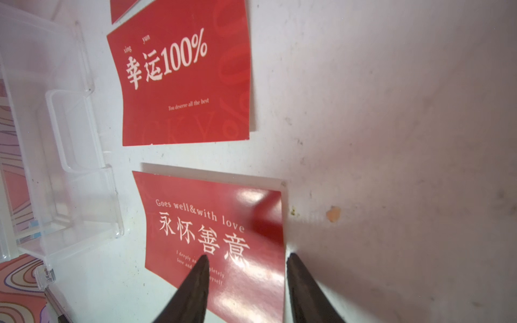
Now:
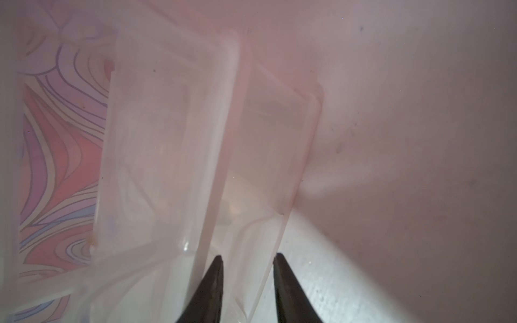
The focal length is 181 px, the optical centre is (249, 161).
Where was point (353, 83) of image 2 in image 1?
[74, 15]
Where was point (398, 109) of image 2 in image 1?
[84, 17]
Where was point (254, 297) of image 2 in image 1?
[91, 162]
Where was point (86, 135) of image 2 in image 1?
out of view
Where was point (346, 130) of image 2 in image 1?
[80, 38]
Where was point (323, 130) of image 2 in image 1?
[77, 45]
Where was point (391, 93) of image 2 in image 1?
[81, 12]
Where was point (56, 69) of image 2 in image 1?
out of view
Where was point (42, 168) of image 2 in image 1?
out of view
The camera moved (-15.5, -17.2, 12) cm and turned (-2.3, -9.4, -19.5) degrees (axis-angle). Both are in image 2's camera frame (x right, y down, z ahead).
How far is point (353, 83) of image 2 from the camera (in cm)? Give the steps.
Same point in image 1: (74, 15)
Lens distortion: small, but non-square pixels can throw off triangulation
Estimated depth ≈ 10.0 cm
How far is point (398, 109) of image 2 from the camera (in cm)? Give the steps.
Same point in image 1: (84, 17)
Lens distortion: small, but non-square pixels can throw off triangulation
Estimated depth ≈ 8.7 cm
